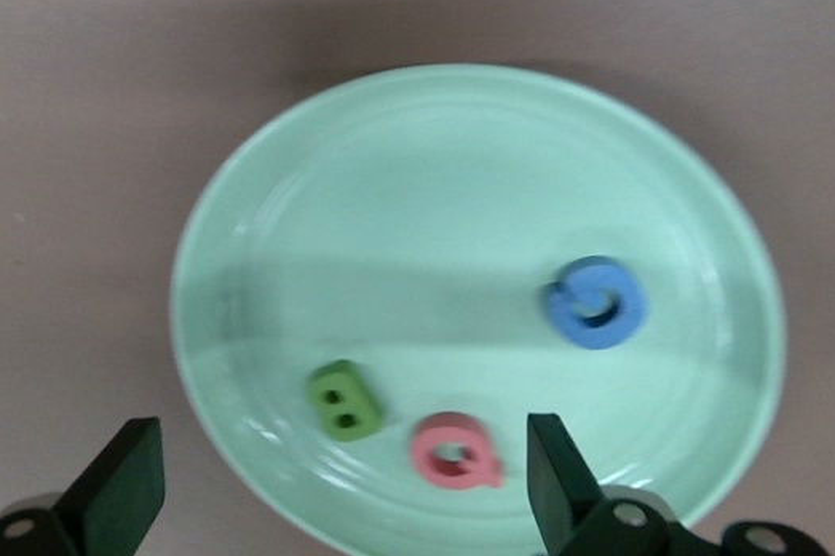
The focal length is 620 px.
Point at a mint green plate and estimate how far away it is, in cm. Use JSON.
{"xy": [387, 230], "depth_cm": 21.5}
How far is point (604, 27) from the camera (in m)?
0.18
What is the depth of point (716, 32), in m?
0.18
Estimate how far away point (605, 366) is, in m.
0.22
